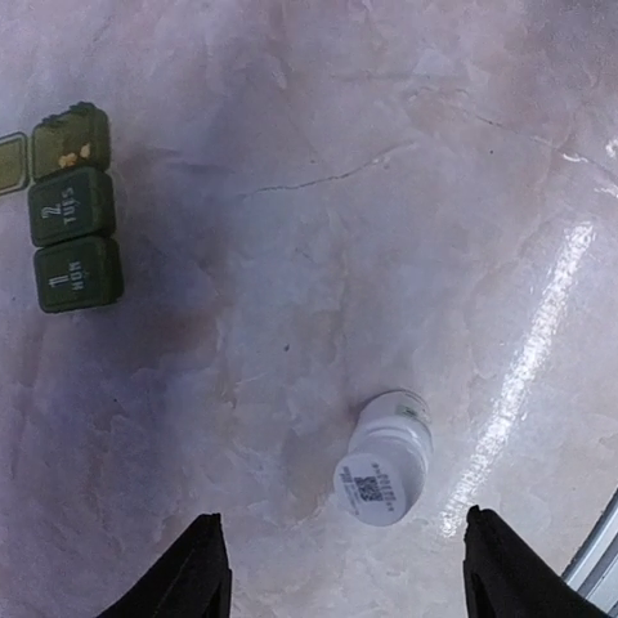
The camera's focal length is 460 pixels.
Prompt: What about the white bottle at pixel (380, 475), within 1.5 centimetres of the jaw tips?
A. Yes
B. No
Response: B

